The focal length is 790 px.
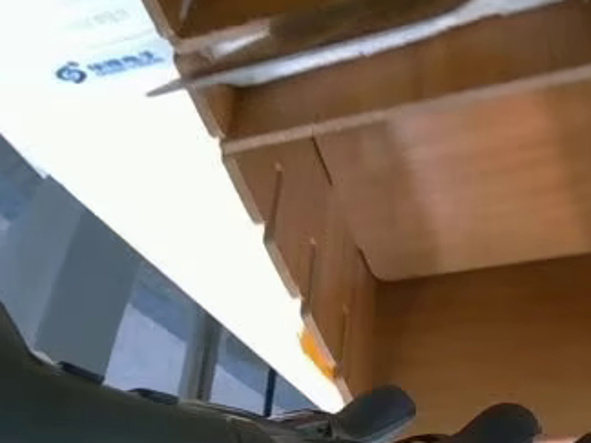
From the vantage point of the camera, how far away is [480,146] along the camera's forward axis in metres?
0.225

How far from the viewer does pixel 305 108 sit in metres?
0.188

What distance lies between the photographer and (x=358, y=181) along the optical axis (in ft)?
0.803

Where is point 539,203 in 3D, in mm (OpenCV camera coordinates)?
(74, -6, 231)

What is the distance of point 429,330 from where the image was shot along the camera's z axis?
9.74 inches

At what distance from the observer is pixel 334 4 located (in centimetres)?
16.7

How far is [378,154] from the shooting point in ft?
0.776

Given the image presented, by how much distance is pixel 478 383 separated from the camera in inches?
9.04

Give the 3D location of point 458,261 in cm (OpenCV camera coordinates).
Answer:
(5.3, 1.3, 25.3)

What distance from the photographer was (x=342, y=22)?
17.0 centimetres

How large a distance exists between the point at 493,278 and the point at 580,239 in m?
0.031

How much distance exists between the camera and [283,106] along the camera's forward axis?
19.2 cm

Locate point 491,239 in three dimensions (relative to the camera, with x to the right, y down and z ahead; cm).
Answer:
(6.2, 0.6, 24.4)
